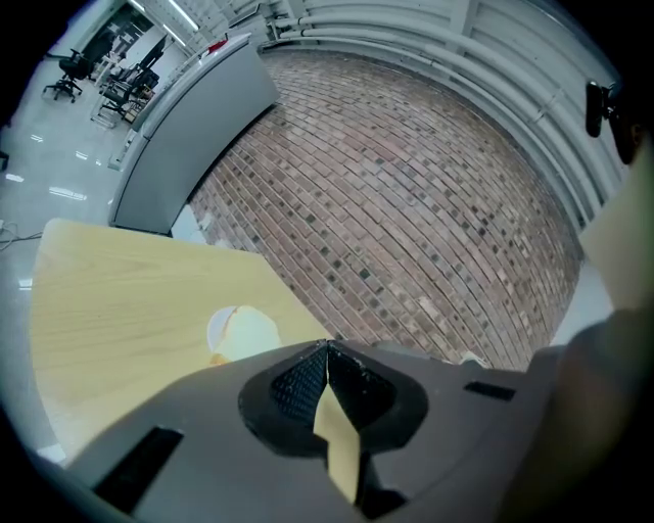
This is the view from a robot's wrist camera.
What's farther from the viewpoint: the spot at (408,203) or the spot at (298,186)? spot at (298,186)
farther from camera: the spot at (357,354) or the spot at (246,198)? spot at (246,198)
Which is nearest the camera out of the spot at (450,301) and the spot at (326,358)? spot at (326,358)
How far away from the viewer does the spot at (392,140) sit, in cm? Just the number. 71.7
